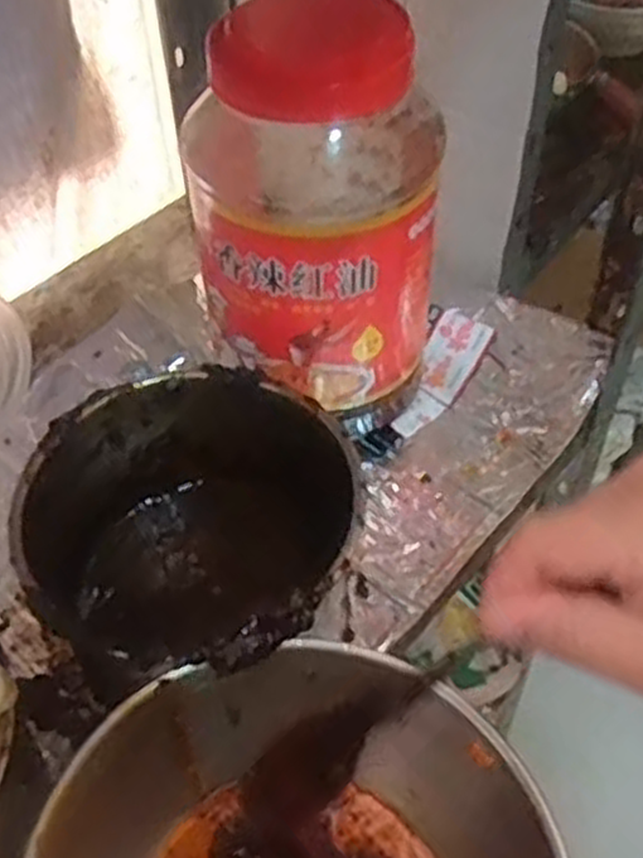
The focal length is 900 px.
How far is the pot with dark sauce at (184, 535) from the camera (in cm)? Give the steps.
Opposite edges: (8, 520), (361, 520)
Real size: about 17.1 cm
Size in the image = 361 - 8 = 353 px
Depth = focal length * real size / size in the image = 900 * 17.1 / 353 = 43.6 cm
